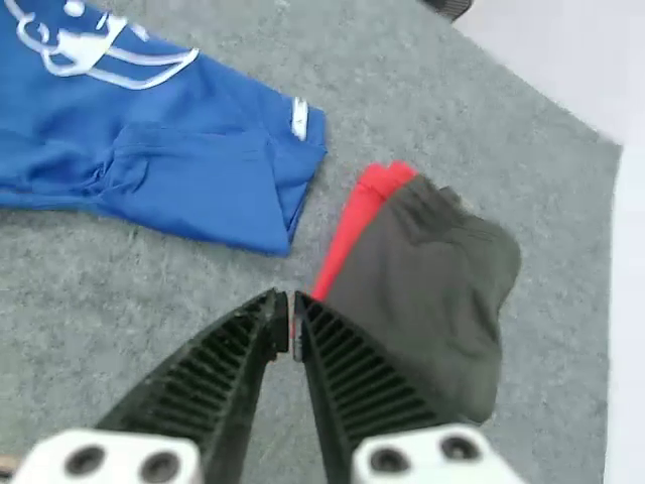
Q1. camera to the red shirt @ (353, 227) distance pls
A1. About 0.373m

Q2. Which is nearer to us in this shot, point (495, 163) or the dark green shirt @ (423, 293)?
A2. The dark green shirt @ (423, 293)

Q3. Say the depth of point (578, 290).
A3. About 0.526m

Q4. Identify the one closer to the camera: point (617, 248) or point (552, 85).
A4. Point (617, 248)

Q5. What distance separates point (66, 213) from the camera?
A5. About 0.296m

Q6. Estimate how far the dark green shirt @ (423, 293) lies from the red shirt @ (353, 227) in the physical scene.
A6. About 0.078m

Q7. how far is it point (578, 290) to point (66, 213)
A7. About 0.521m

